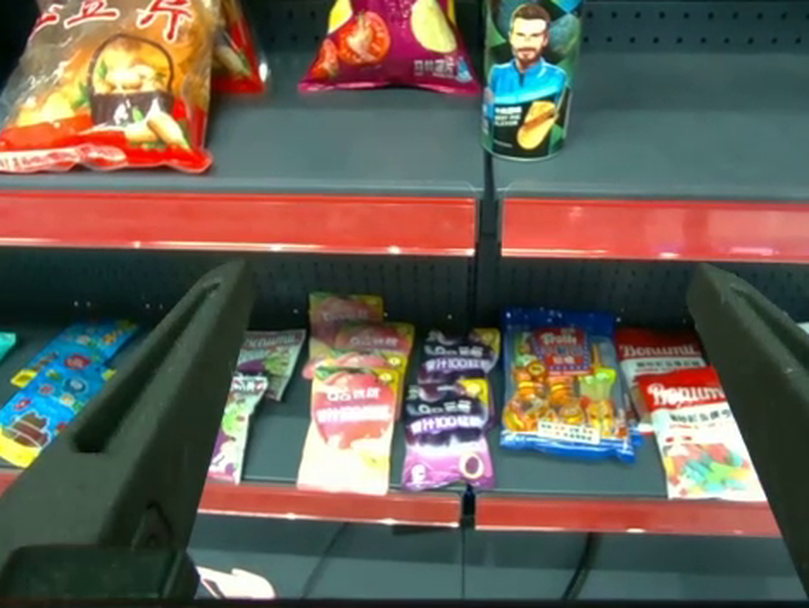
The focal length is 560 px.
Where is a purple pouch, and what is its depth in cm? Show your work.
Position in the image: (445, 415)
Edge pixels: (406, 435), (485, 433)
Size in the image = sqrt((485 - 406)**2 + (435 - 433)**2) = 79 px
True size ~ 10.0 cm
Distance from the camera = focal length * true size / size in the image = 560 * 10.0 / 79 = 70.9 cm
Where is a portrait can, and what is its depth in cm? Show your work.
Position in the image: (533, 12)
Edge pixels: (485, 71), (573, 74)
Size in the image = sqrt((573 - 485)**2 + (74 - 71)**2) = 88 px
True size ~ 6.2 cm
Distance from the camera = focal length * true size / size in the image = 560 * 6.2 / 88 = 39.5 cm
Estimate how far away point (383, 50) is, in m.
0.501
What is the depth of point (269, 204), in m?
0.396
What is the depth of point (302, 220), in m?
0.397
